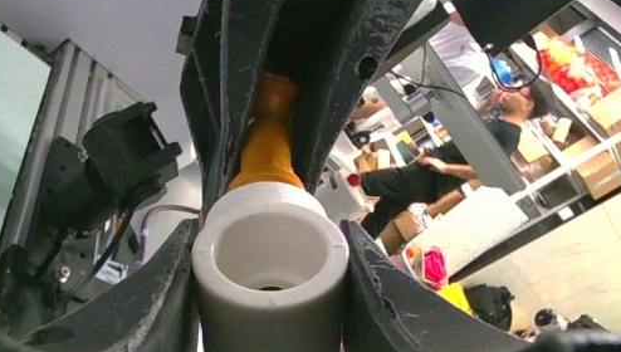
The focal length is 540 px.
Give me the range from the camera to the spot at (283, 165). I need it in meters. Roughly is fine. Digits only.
0.19
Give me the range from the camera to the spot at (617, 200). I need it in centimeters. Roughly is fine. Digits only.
412
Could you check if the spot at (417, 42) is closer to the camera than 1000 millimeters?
yes
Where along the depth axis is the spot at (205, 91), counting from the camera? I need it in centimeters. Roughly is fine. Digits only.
23
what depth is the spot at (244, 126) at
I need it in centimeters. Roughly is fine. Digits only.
21
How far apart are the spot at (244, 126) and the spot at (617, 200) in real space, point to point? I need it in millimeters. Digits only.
4553
